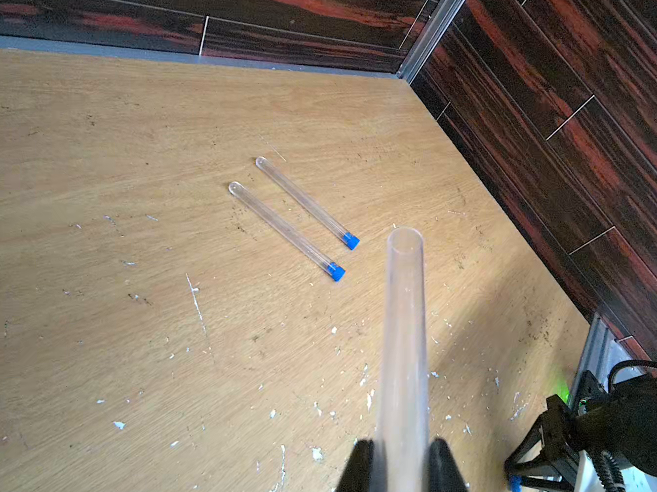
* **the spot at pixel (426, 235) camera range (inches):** 21.4
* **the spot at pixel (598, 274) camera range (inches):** 25.1
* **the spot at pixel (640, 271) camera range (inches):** 22.7
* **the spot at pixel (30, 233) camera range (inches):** 12.4
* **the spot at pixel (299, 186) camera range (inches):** 18.6
